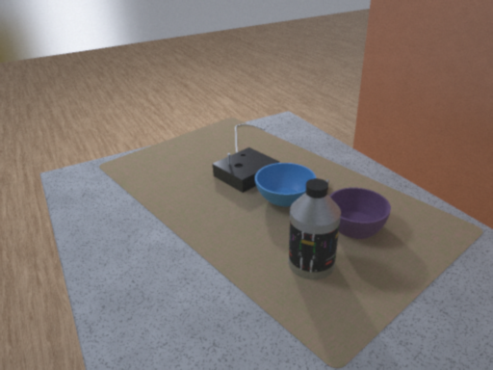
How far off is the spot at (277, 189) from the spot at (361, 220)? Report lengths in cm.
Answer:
17
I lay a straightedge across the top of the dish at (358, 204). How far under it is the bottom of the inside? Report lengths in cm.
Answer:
4
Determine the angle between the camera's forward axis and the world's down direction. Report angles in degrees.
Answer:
58
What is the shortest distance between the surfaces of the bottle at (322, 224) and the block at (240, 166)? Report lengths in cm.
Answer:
19
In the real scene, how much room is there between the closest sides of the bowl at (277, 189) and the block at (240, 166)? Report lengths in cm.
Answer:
2
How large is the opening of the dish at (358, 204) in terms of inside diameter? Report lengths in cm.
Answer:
10
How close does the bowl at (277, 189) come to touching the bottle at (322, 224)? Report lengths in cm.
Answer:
9
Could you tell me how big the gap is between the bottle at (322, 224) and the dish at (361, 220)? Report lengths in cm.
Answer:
4
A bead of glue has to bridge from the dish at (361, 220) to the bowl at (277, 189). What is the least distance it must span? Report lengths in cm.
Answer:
4
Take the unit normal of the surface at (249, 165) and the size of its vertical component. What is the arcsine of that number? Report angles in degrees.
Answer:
90
